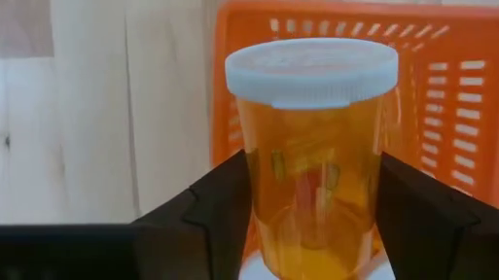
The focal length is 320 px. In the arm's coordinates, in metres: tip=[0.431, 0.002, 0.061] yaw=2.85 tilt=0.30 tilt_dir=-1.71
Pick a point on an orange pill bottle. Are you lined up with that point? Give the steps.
Orange pill bottle: pixel (313, 163)
Where the gripper would land: (311, 160)
Error right in the picture: about -0.001 m
Error up in the picture: about 0.006 m
Picture right, in the arm's axes = (cos(yaw), sin(yaw)) = (cos(2.85), sin(2.85)) = (-0.958, 0.287)
Picture up, in the arm's axes = (-sin(yaw), cos(yaw)) = (-0.287, -0.958)
Move = error right * picture right + error up * picture up = -0.001 * (-0.958, 0.287) + 0.006 * (-0.287, -0.958) = (-0.001, -0.006) m
Goal = tip + move = (0.431, 0.002) + (-0.001, -0.006) = (0.430, -0.004) m
Length of the move = sqrt((-0.001)^2 + (-0.006)^2) = 0.006 m
Lined up (within 0.02 m)? 0.006 < 0.02, so yes
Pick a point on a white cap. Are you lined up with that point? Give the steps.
White cap: pixel (310, 71)
Where the gripper would land: (311, 160)
Error right in the picture: about -0.002 m
Error up in the picture: about 0.029 m
Picture right, in the arm's axes = (cos(yaw), sin(yaw)) = (cos(2.85), sin(2.85)) = (-0.958, 0.287)
Picture up, in the arm's axes = (-sin(yaw), cos(yaw)) = (-0.287, -0.958)
Move = error right * picture right + error up * picture up = -0.002 * (-0.958, 0.287) + 0.029 * (-0.287, -0.958) = (-0.006, -0.028) m
Goal = tip + move = (0.431, 0.002) + (-0.006, -0.028) = (0.425, -0.026) m
Length of the move = sqrt((-0.006)^2 + (-0.028)^2) = 0.029 m
Lined up (within 0.02 m)? 0.029 >= 0.02, so no
